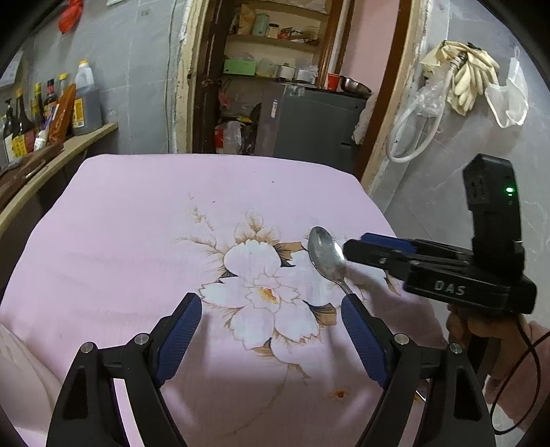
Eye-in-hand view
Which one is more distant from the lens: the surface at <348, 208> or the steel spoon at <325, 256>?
surface at <348, 208>

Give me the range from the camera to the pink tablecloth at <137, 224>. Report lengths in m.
0.185

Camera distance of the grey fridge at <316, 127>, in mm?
919

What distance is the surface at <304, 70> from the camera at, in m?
1.300

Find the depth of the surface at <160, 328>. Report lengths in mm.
77

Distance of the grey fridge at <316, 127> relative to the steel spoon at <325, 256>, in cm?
94.3

